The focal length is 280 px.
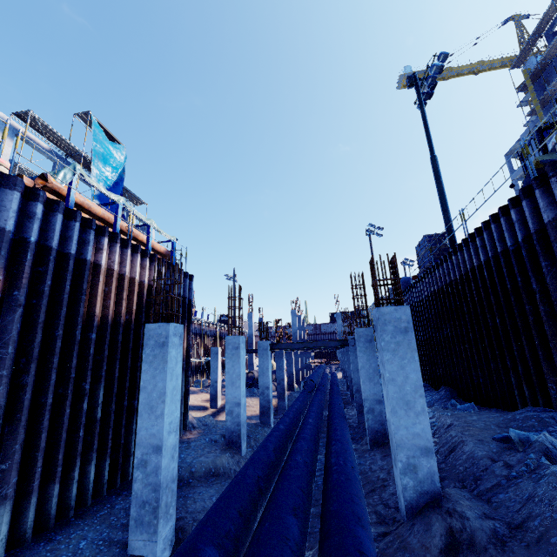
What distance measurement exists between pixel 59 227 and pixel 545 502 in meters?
10.5

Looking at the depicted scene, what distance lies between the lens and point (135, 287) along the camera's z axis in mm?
9453

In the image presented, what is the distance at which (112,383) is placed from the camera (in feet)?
26.7

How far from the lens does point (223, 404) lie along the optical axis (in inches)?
816

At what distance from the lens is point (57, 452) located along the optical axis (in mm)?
6375

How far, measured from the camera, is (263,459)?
566 centimetres

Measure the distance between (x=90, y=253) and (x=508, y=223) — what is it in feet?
39.5

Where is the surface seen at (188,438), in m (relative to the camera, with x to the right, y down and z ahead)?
(-3.65, 6.48, 11.30)

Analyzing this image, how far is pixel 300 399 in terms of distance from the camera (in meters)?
13.0

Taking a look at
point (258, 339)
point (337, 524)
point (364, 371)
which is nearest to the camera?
point (337, 524)

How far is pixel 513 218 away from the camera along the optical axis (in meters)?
7.84

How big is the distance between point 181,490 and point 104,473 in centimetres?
214

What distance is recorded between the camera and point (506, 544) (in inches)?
141

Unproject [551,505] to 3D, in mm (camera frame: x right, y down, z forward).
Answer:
(3563, 2961, 3637)

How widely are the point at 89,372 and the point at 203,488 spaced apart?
4409 millimetres

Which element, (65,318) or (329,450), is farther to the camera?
(65,318)

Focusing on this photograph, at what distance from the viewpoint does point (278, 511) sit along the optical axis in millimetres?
3713

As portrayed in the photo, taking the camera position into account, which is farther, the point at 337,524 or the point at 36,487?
the point at 36,487

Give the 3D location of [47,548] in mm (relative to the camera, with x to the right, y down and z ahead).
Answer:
(-4495, 5257, 5418)

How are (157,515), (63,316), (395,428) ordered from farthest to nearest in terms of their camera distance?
(63,316) > (157,515) > (395,428)

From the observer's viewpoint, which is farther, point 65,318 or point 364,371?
point 364,371

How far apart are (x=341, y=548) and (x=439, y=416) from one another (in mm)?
7665

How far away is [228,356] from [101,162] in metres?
21.8
